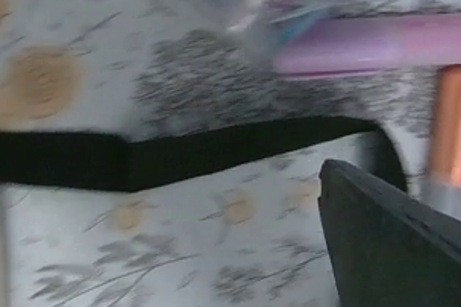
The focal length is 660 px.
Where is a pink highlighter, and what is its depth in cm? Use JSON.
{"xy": [352, 46], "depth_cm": 24.9}
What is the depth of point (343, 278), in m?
0.133
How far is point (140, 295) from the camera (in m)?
0.287
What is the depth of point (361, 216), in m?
0.121
